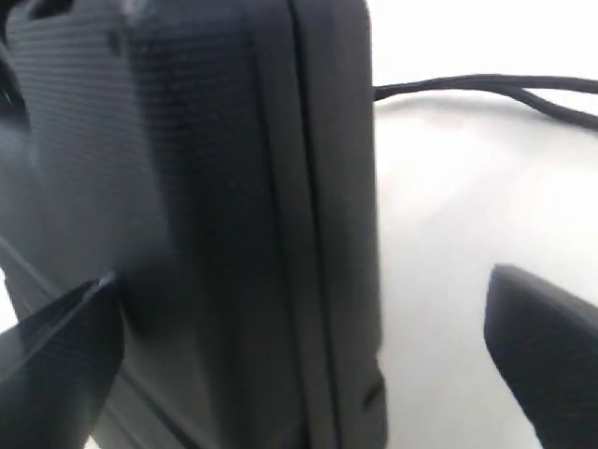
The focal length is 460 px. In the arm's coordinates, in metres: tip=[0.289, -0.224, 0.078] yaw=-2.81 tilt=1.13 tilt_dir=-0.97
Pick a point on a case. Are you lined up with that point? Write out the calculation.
Case: at (188, 187)
Going straight down, the gripper lands at: (303, 326)
Error right in the image ≈ 0.004 m
Error up in the image ≈ 0.004 m
Image right, in the arm's axes = (cos(yaw), sin(yaw)) = (cos(-2.81), sin(-2.81)) = (-0.946, -0.326)
Image up, in the arm's axes = (-sin(yaw), cos(yaw)) = (0.326, -0.946)
Move = error right × image right + error up × image up = 0.004 × (-0.946, -0.326) + 0.004 × (0.326, -0.946) = (-0.002, -0.005) m
New position = tip + move = (0.289, -0.224) + (-0.002, -0.005) = (0.287, -0.229) m
Distance to move = √((-0.002)² + (-0.005)²) = 0.005 m
Lined up (within 0.02 m)? 0.005 < 0.02, so yes
